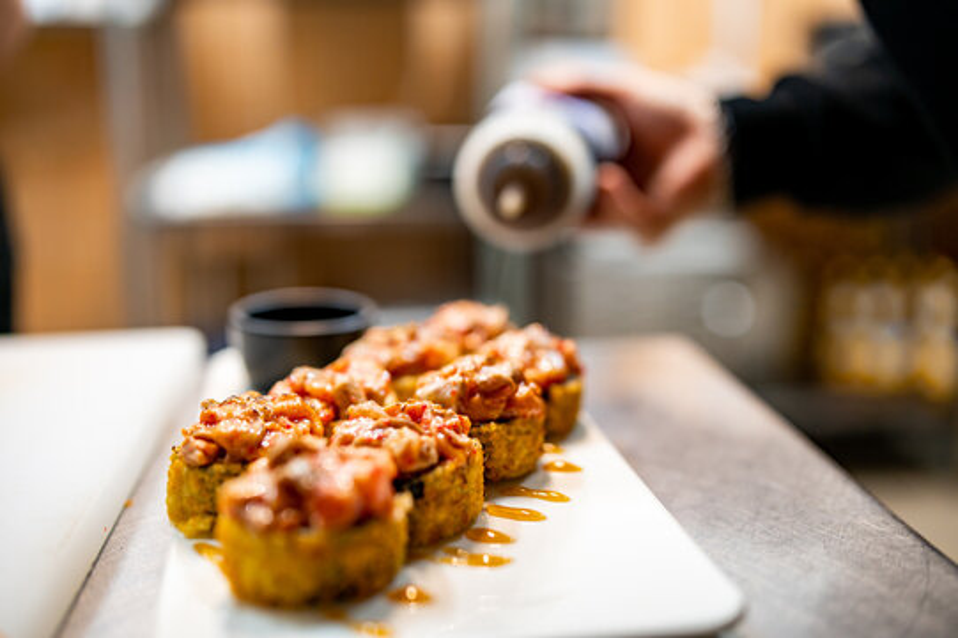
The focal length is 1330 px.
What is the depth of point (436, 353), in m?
0.454
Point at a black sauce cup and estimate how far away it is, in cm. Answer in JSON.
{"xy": [294, 328], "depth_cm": 48.1}
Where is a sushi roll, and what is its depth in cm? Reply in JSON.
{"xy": [312, 525], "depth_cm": 34.1}
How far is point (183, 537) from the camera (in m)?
0.375
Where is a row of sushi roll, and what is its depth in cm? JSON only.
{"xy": [372, 451], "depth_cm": 36.3}
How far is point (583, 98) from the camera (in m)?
0.574
